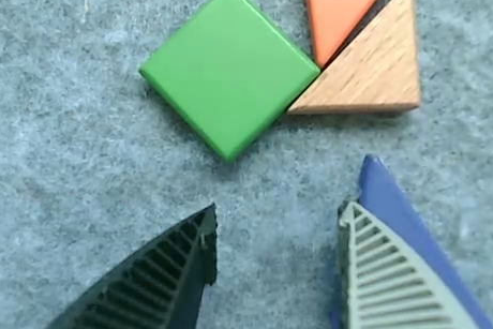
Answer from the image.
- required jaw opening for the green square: 34 mm
